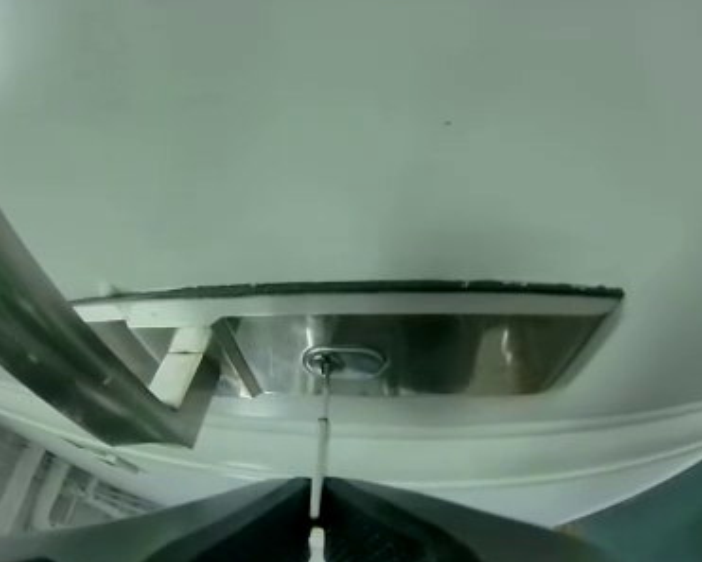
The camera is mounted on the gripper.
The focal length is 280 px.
Guess how far the surface at 470,383 is from the lens. I need it in cm.
Answer: 13.1 centimeters
Locate the keyhole and estimate the distance from the camera (cm).
Answer: 328,364, 12.1 centimeters
How far does the surface at 76,320 sit from the surface at 55,345, in cm?
Answer: 0.9 centimeters
